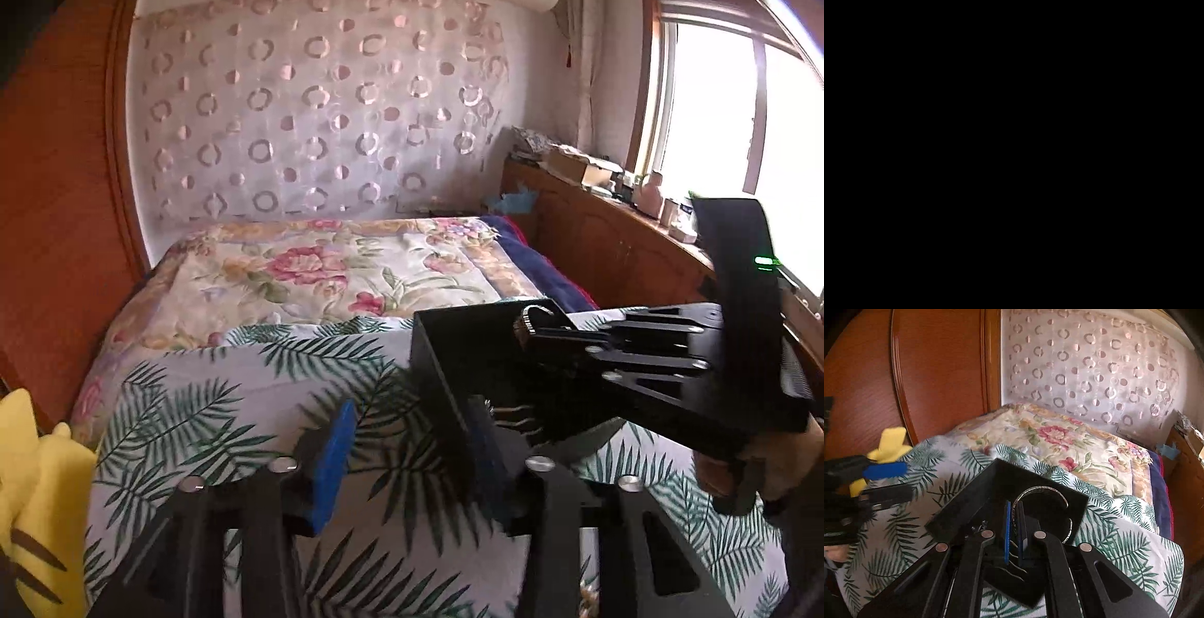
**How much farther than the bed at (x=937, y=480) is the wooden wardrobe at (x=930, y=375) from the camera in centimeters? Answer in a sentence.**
The wooden wardrobe at (x=930, y=375) is farther from the camera than the bed at (x=937, y=480) by 40.6 centimeters.

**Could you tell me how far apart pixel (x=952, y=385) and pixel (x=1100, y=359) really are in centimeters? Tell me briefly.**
The estimated distance from pixel (x=1100, y=359) to pixel (x=952, y=385) is 155.9 centimeters.

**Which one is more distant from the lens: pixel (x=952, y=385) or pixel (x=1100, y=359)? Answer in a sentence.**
Between pixel (x=952, y=385) and pixel (x=1100, y=359), the object deeper in the scene is pixel (x=1100, y=359).

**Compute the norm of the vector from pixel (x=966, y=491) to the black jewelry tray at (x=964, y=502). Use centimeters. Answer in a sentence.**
The real-world distance between pixel (x=966, y=491) and the black jewelry tray at (x=964, y=502) is approximately 1.3 centimeters.

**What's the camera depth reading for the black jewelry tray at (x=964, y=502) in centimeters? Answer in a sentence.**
From the look of it, the black jewelry tray at (x=964, y=502) is 16.1 centimeters from the camera.

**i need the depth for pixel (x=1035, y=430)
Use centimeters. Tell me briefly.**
The depth of pixel (x=1035, y=430) is 94.2 centimeters.

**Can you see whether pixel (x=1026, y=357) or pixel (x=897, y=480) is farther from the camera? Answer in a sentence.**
In terms of distance to the camera, between pixel (x=1026, y=357) and pixel (x=897, y=480) the larger belongs to pixel (x=1026, y=357).

